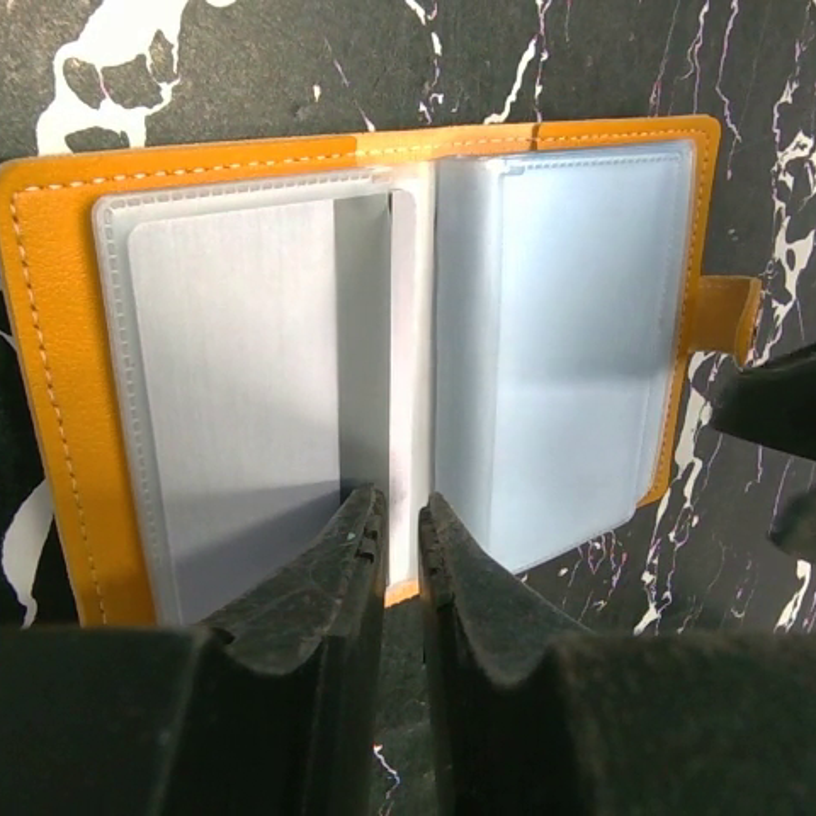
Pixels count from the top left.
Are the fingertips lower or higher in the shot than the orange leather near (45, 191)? Lower
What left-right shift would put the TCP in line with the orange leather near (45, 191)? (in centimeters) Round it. Left by 4 cm
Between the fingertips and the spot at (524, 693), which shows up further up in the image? The fingertips
